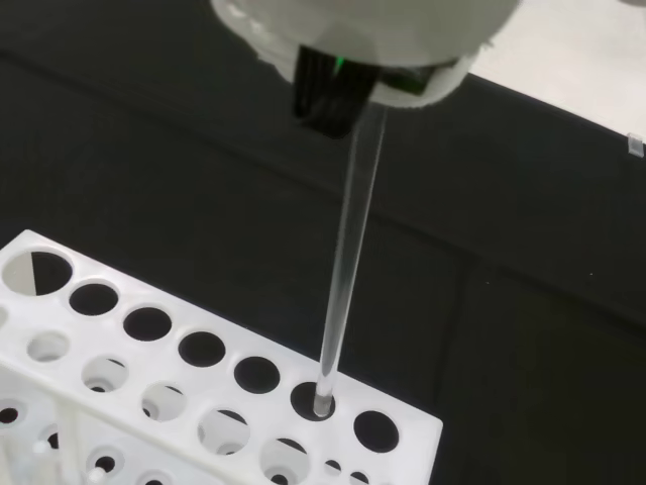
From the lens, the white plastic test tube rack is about 27.3 centimetres away.
